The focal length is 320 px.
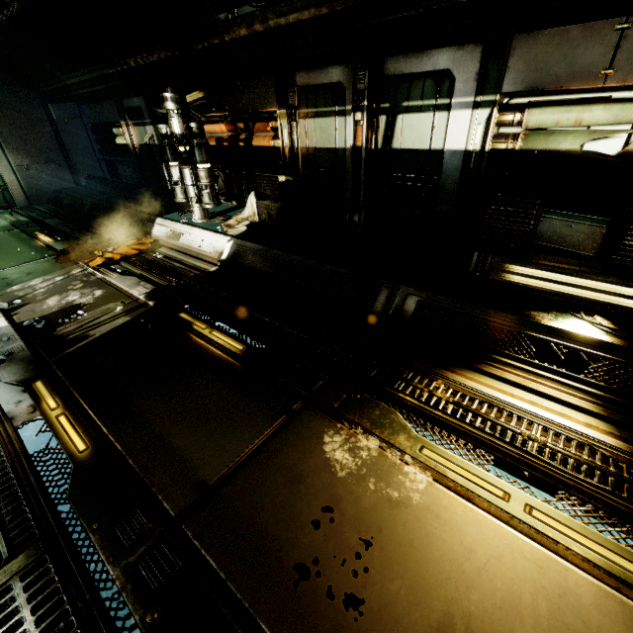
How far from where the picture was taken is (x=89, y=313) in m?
4.75

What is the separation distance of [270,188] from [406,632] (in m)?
7.56

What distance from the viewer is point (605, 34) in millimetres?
3348

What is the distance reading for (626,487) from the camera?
7.42 feet

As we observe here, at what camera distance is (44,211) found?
423 inches

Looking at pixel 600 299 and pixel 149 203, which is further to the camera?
pixel 149 203

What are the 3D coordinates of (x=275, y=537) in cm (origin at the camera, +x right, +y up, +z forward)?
(-27, -147, 210)

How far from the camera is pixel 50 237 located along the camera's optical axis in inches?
315

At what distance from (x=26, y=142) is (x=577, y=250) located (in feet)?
52.5

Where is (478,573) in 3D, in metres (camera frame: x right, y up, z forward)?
(0.97, -1.53, 1.89)

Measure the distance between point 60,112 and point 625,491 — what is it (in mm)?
17121

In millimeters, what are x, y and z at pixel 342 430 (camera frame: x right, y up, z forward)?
(231, -1007, 2789)

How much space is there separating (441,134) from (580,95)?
62.8 inches

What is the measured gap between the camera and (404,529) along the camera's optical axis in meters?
2.11

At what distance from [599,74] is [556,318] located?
9.09 feet

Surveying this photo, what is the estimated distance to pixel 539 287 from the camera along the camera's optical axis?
3762mm

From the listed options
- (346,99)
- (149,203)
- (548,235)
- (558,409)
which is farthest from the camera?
(149,203)

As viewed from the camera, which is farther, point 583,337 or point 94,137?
point 94,137

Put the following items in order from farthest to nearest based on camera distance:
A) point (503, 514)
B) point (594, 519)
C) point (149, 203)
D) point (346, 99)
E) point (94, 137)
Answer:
1. point (94, 137)
2. point (149, 203)
3. point (346, 99)
4. point (594, 519)
5. point (503, 514)

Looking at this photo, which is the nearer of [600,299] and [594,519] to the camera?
[600,299]

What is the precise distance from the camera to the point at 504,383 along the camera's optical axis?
319 cm

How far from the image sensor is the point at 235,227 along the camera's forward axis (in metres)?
6.60

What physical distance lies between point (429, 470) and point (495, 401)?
1.02m
